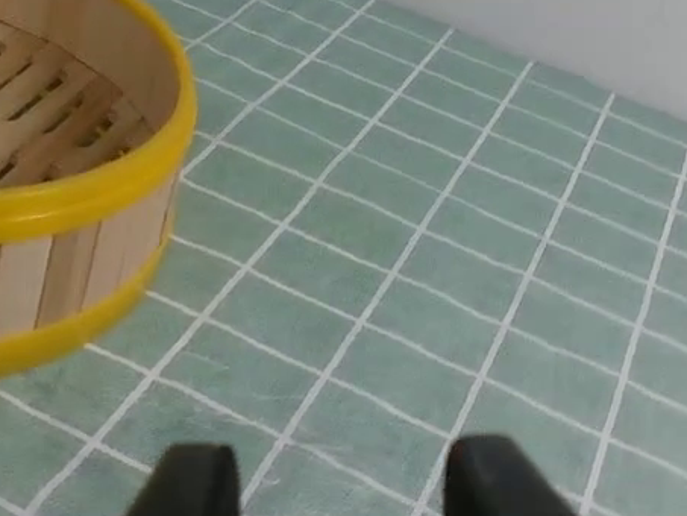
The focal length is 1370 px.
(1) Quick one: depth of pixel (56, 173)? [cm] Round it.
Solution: About 49 centimeters.
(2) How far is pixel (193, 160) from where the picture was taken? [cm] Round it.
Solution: About 57 centimeters.
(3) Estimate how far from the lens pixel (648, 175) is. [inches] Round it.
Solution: About 27 inches.
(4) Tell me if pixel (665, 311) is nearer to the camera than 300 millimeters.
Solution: No.
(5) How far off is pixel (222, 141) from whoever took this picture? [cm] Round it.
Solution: About 59 centimeters.
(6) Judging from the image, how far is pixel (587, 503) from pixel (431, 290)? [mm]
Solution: About 115 millimeters.
